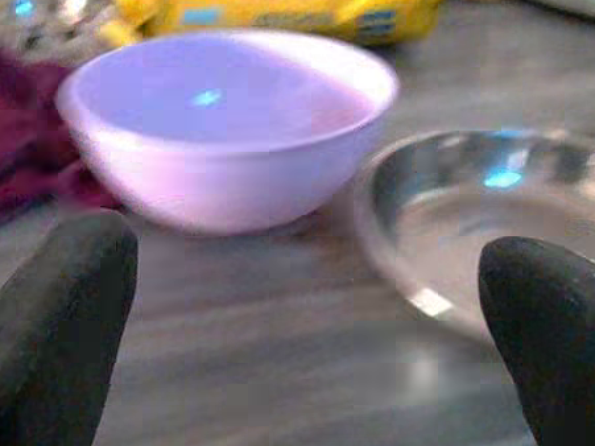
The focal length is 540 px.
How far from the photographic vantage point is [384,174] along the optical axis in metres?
0.238

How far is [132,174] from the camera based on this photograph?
0.196m

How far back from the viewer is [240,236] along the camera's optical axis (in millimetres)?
226

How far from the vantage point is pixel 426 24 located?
1.473 ft

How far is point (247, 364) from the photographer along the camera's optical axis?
177 millimetres

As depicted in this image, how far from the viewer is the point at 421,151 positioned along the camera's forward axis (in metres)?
0.247

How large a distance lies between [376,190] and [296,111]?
0.068 m

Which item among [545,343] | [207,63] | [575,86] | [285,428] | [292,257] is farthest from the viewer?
[575,86]

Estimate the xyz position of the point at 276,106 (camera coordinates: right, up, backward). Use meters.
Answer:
(-0.011, 0.061, -0.275)

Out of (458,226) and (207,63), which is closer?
(458,226)

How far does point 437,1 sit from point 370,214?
0.304m

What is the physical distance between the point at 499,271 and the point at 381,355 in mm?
93

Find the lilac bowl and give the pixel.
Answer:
(230, 124)

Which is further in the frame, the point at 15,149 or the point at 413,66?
the point at 413,66

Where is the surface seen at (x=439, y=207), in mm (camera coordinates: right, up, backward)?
(64, 7, -245)

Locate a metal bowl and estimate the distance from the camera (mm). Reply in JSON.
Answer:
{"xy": [533, 217], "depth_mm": 244}

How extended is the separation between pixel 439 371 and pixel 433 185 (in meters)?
0.102

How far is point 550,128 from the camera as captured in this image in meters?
0.315

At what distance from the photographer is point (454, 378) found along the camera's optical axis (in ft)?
0.577
